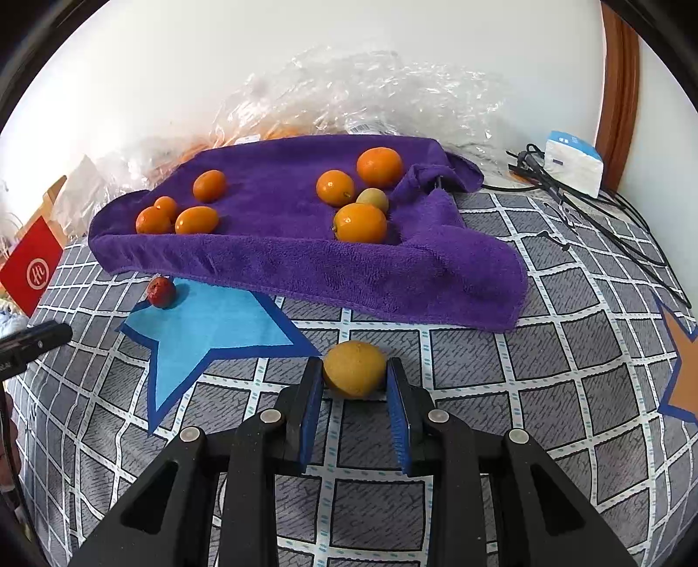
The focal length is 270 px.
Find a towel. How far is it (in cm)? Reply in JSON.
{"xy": [437, 270], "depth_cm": 12.4}
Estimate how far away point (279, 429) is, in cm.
7.3
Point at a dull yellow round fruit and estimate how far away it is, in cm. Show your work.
Pixel: (354, 365)
Edge pixels: (324, 369), (385, 369)
Span in the image = 385 − 324 = 61 px
Real span ≈ 2.6 cm
Depth = focal length × real span / span in the image = 270 × 2.6 / 61 = 11.5 cm
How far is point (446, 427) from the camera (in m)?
0.071
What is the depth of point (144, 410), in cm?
11.2
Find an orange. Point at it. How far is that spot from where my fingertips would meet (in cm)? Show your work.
Where the fingertips would meet: at (356, 371), depth ≈ 12.9 cm
Orange: at (357, 221), depth ≈ 15.9 cm
Forward = object depth − fingertip depth = 15.9 − 12.9 = 3.0 cm
Right of the fingertips ≈ 0.1 cm
Down from the fingertips ≈ -8.2 cm
Straight-line distance = √(forward² + right² + down²) = √(3.0² + 0.1² + (-8.2)²) = 8.7 cm
